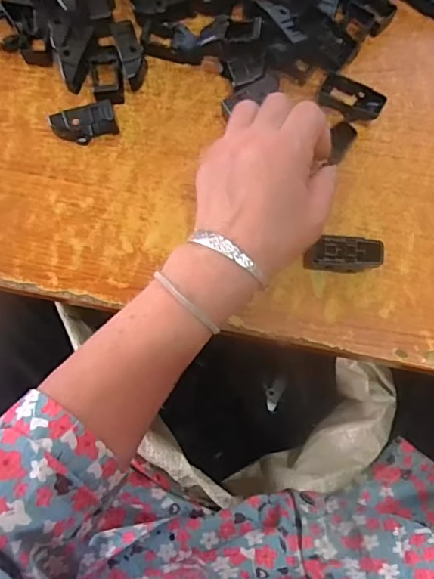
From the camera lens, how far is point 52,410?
27.8 cm

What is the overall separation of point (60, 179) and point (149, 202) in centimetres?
7.2

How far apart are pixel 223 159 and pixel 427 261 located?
0.169 m

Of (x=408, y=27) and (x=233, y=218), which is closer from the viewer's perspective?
(x=233, y=218)

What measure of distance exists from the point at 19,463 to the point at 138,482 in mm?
172

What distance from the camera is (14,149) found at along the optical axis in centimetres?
40.2

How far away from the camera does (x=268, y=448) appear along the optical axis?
593 mm

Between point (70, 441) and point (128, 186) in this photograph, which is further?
point (128, 186)

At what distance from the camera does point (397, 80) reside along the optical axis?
0.403 metres

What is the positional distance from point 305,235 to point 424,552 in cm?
20.8

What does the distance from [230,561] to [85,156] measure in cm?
31.0

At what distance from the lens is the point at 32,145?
0.402 metres

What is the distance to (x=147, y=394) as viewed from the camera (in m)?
0.296

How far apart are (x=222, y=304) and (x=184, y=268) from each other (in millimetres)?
33

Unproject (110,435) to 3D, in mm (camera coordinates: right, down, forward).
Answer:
(-60, 83, 282)

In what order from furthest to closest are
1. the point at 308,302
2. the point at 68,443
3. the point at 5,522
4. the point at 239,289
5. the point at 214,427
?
the point at 214,427 > the point at 308,302 > the point at 239,289 > the point at 68,443 > the point at 5,522

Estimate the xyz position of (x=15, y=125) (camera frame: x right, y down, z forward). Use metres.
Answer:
(-0.161, -0.132, 0.407)

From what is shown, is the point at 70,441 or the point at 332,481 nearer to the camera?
the point at 70,441

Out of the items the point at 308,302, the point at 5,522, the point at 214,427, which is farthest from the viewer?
the point at 214,427

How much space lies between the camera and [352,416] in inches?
19.39

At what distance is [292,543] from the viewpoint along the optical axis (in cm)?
32.6

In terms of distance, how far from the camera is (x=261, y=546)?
319 millimetres

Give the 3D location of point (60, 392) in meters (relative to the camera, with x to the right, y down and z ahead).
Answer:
(-0.089, 0.059, 0.284)
